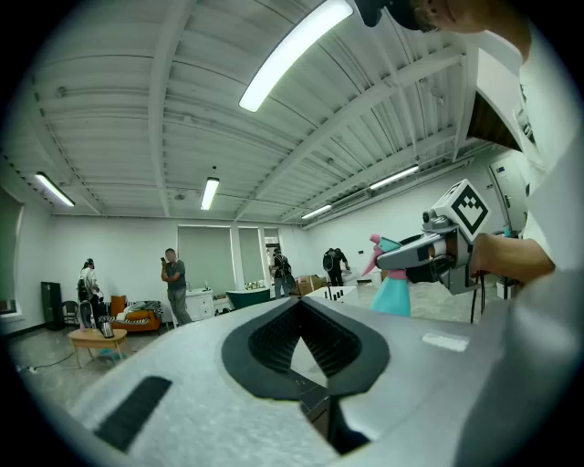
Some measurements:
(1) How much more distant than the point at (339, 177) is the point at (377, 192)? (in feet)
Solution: About 2.8 ft.
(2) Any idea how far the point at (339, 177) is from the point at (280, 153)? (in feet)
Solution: About 5.5 ft.
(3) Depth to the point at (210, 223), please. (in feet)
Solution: About 12.5 ft.
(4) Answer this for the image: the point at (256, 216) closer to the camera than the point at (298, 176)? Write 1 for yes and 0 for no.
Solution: 0
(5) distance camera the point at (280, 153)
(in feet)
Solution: About 6.8 ft.
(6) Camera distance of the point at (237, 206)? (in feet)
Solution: About 12.2 ft.
